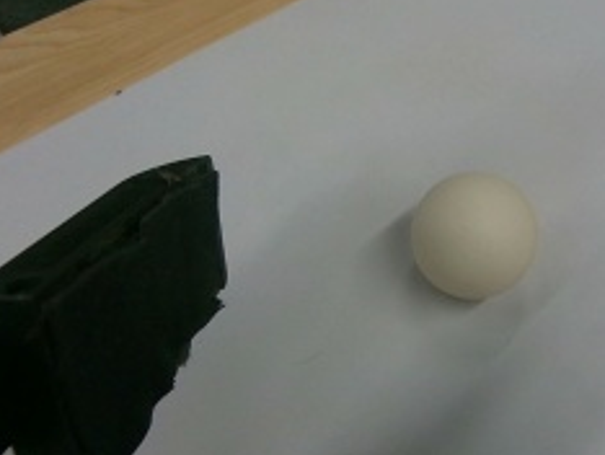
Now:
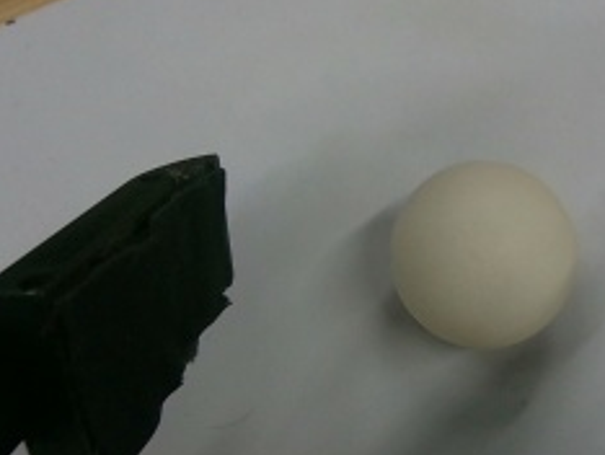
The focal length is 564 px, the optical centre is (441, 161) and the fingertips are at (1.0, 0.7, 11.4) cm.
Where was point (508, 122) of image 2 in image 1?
[493, 149]
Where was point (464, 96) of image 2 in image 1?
[459, 131]
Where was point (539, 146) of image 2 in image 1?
[517, 166]
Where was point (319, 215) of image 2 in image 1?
[354, 221]
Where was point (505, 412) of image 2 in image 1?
[495, 346]
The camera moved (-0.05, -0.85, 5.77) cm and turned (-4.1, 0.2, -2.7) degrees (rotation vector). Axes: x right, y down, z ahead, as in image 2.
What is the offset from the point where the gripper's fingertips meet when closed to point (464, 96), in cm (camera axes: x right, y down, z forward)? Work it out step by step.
Same point in image 1: (459, 131)
Lens distortion: small
Without the rotation = (459, 131) rotated by (4.1, -0.2, 2.7) degrees = (459, 91)
Shift in x = 459 - 464 = -5 px, too small to triangulate
Depth ~ 17.1 cm
Right of the camera = (x - centre x) * depth / focal length = (464 - 441) * 17.1 / 564 = 0.7 cm
Down from the camera = (y - centre y) * depth / focal length = (96 - 161) * 17.1 / 564 = -2.0 cm
From the fingertips = (right, down, depth) - fingertips = (0.7, -2.0, 17.1) - (1.0, 0.7, 11.4) = (-0.3, -2.7, 5.7) cm
Would the fingertips close on that exact spot? no
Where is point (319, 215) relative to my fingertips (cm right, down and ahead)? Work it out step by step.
Same point in image 1: (354, 221)
Lens distortion: small
Without the rotation = (354, 221) rotated by (4.1, -0.2, 2.7) degrees = (351, 176)
Shift in y = 176 - 215 = -39 px
Pixels from centre = 176 - 161 = 15 px
Depth = (focal length * move down - pixels from centre * move ahead) / shift = (564 * (-0.85) - 15 * 5.77) / (-39) = (-479.4 - 86.55) / (-39) = -565.95 / (-39) = 14.5 cm
Right of the camera = (x - centre x) * depth / focal length = (319 - 441) * 14.5 / 564 = -3.1 cm
Down from the camera = (y - centre y) * depth / focal length = (215 - 161) * 14.5 / 564 = 1.4 cm
From the fingertips = (right, down, depth) - fingertips = (-3.1, 1.4, 14.5) - (1.0, 0.7, 11.4) = (-4.1, 0.7, 3.1) cm
Would the fingertips close on that exact spot? no
